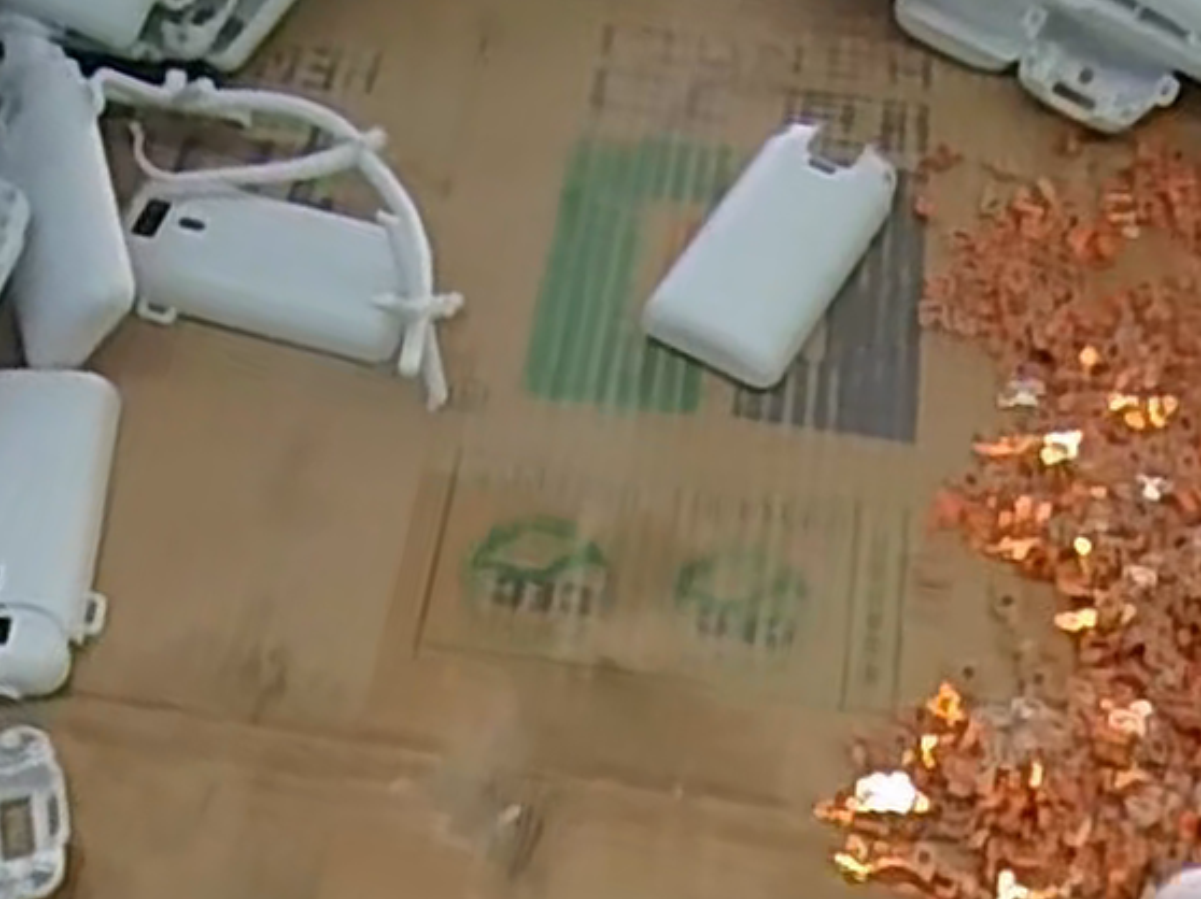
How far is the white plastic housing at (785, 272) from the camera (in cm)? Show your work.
Edge pixels: (869, 146), (720, 374)
Real size ≈ 8.2 cm
Apparent size = √((869 - 720)² + (374 - 146)²) = 272 px
Focal length ≈ 1660 px
Distance = focal length × real size / apparent size = 1660 × 8.2 / 272 = 50.0 cm
